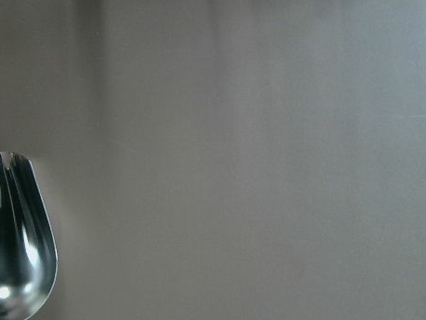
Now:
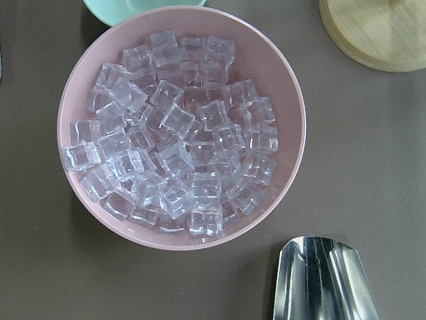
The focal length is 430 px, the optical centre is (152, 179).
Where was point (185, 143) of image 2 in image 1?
out of view
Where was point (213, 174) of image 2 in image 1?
out of view
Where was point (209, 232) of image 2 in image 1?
out of view
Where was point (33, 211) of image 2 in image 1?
out of view
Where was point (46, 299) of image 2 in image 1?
out of view
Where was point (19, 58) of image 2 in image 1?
out of view
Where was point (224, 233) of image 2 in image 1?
out of view
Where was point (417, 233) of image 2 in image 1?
[108, 140]
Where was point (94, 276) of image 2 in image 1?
out of view
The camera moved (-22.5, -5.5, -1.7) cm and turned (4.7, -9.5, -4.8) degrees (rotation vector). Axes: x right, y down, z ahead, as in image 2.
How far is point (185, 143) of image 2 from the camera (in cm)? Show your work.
Match in image 1: out of view, so can't triangulate
Depth ≈ 38.5 cm
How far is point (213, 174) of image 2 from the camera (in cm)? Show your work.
Match in image 1: out of view, so can't triangulate
Depth ≈ 37.5 cm
